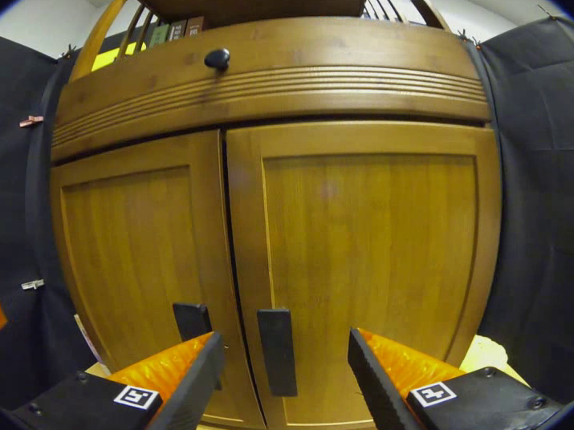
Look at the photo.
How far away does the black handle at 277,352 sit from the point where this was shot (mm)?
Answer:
213 millimeters
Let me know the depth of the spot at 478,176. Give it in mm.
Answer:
204 millimeters
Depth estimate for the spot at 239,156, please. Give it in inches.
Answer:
9.1 inches
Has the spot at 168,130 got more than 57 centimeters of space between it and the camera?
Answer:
no
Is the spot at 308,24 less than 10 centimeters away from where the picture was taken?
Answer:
no
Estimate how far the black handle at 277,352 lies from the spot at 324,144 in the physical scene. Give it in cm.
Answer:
22.5 centimeters
